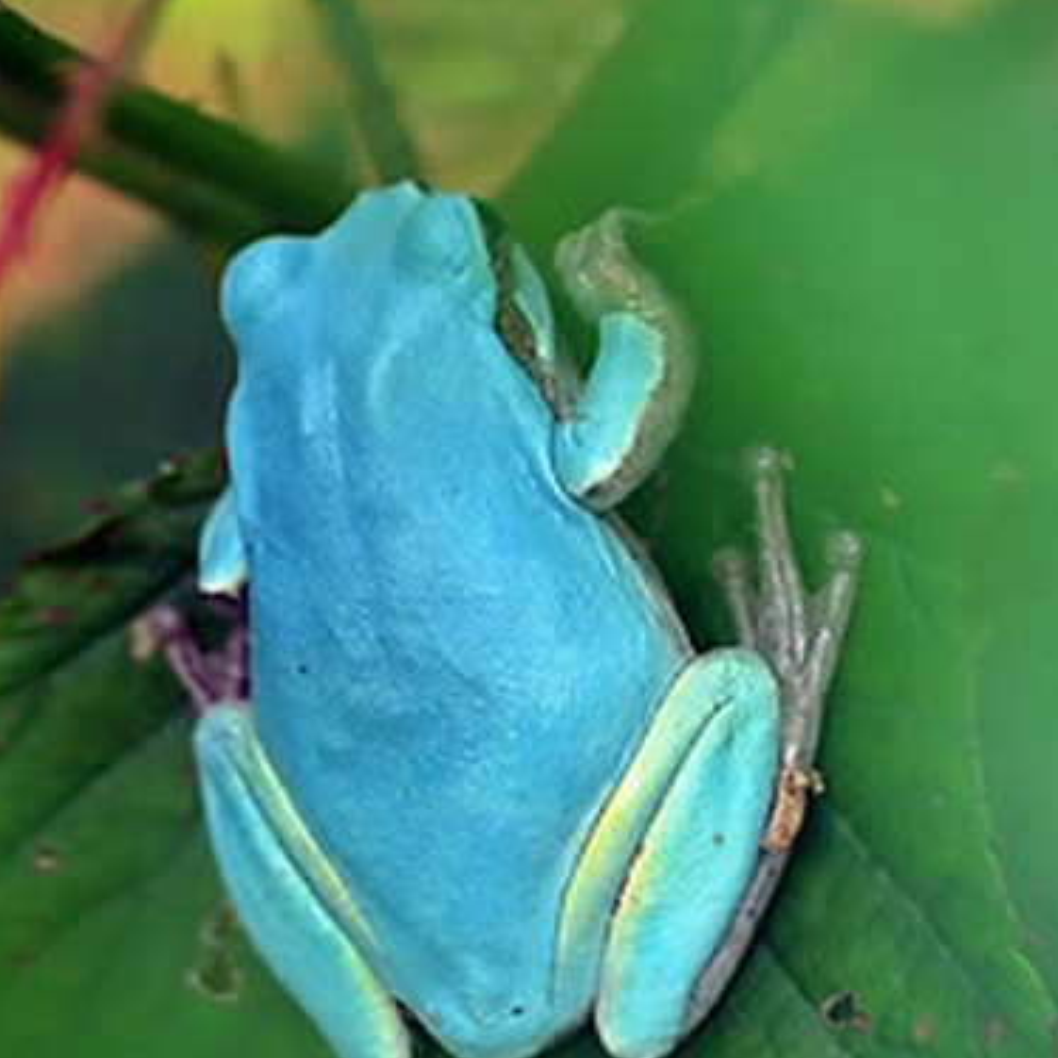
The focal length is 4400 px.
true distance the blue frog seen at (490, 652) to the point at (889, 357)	23 millimeters
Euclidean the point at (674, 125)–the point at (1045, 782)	37 millimeters
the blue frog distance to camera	201 millimeters
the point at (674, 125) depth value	214 millimeters
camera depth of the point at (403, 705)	200 millimeters
